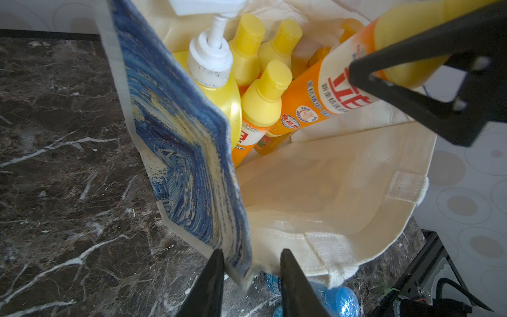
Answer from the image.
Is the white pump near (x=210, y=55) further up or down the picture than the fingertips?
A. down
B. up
B.

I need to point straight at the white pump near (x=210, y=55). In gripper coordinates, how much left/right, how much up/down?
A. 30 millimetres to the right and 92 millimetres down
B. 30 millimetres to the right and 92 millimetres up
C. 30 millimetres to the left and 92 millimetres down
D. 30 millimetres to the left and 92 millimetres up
D.

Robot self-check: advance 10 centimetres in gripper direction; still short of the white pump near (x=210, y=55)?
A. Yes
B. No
B.

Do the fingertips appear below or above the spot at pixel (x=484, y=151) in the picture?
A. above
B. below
B.

